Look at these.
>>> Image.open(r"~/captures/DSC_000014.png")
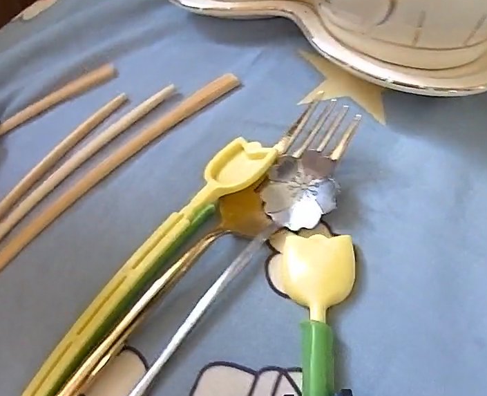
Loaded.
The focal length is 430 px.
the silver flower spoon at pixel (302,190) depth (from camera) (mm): 145
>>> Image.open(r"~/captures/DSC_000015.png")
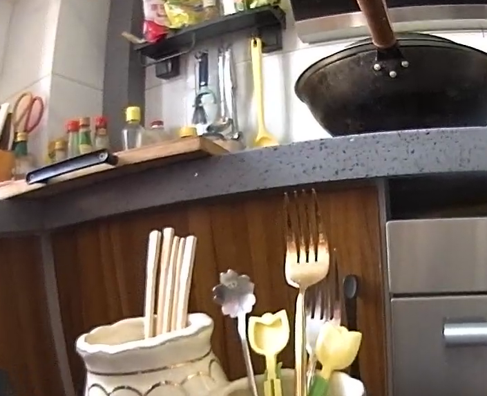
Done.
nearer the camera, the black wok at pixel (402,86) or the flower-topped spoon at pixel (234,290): flower-topped spoon
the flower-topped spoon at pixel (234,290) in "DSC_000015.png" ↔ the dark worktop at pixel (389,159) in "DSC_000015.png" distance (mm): 208
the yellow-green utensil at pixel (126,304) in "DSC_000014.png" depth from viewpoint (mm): 138
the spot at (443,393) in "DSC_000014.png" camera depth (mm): 110
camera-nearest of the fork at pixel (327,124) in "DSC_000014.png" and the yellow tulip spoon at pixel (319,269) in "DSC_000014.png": yellow tulip spoon
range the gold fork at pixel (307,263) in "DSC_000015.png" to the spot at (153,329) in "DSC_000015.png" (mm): 110
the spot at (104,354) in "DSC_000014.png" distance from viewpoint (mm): 131
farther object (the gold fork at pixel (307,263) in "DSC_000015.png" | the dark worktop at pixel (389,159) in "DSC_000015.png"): dark worktop
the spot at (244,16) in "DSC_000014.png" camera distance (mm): 204
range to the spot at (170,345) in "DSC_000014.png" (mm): 133
